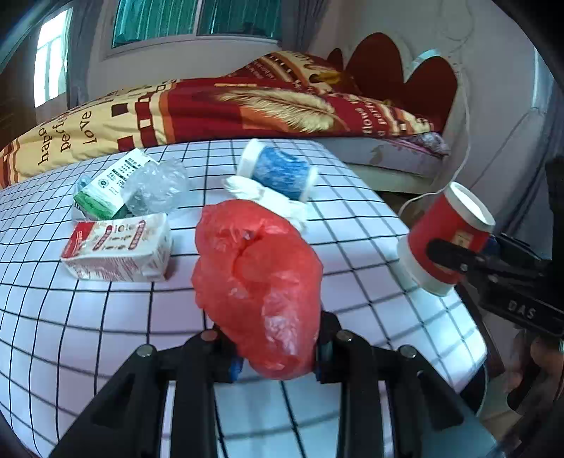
In the depth comparison of point (x=204, y=305) and point (x=328, y=87), the closer one is point (x=204, y=305).
Between point (x=216, y=74) and point (x=173, y=210), the object deeper in the scene is point (x=216, y=74).
In this image, the depth of point (x=286, y=357) is roughly 70 millimeters.
